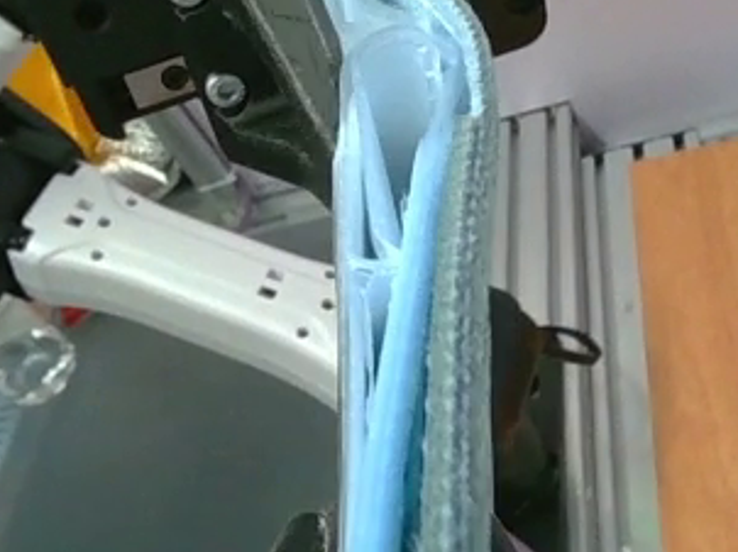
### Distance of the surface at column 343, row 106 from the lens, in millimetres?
114

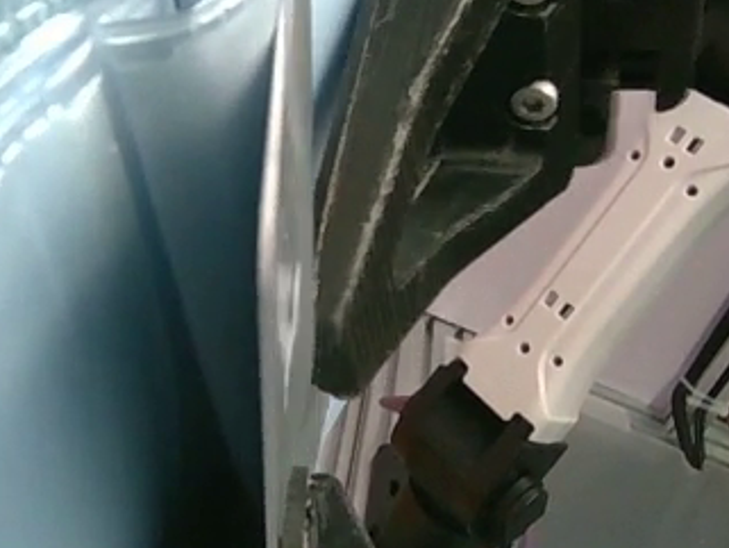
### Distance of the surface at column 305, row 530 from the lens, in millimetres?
78

